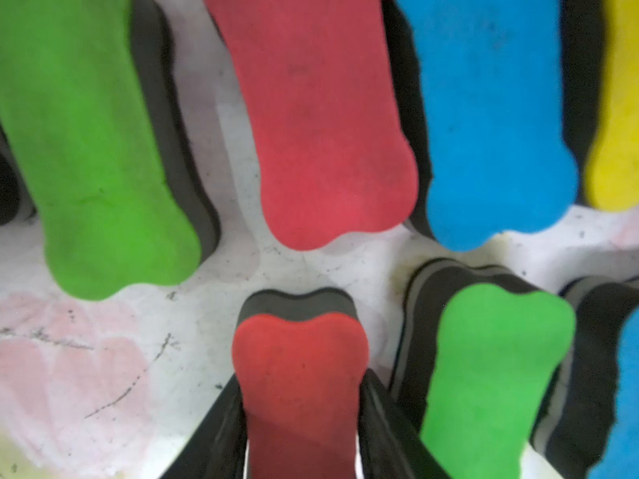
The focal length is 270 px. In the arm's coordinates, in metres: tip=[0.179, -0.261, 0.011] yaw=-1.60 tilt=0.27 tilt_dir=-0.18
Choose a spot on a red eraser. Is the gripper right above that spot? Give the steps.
Red eraser: at (299, 364)
Spot straight below the gripper: (303, 385)
Error right in the picture ≈ -0.002 m
Error up in the picture ≈ 0.022 m
Picture right, in the arm's axes = (cos(yaw), sin(yaw)) = (cos(-1.60), sin(-1.60)) = (-0.029, -1.000)
Picture up, in the arm's axes = (-sin(yaw), cos(yaw)) = (1.000, -0.029)
Move = error right · picture right + error up · picture up = -0.002 · (-0.029, -1.000) + 0.022 · (1.000, -0.029) = (0.022, 0.001) m
Goal = tip + move = (0.179, -0.261) + (0.022, 0.001) = (0.201, -0.260) m
Distance to move = √(0.022² + 0.001²) = 0.022 m
Lined up (within 0.02 m)? 0.022 ≥ 0.02, so no
